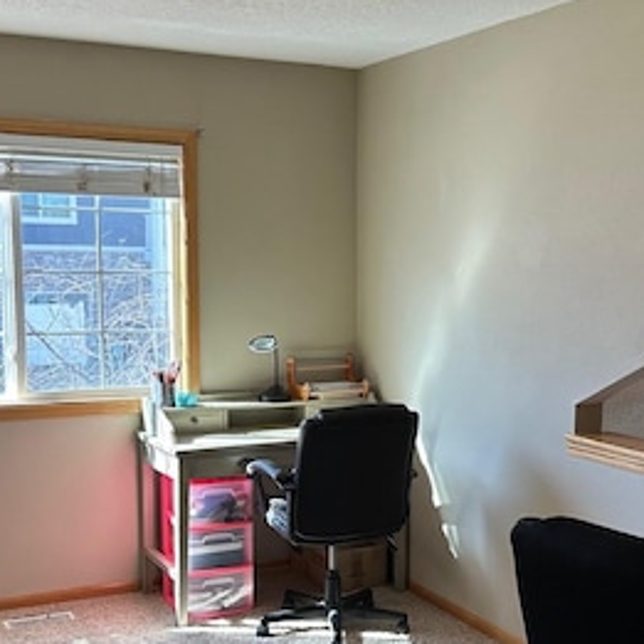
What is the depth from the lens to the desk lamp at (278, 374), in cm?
490.2
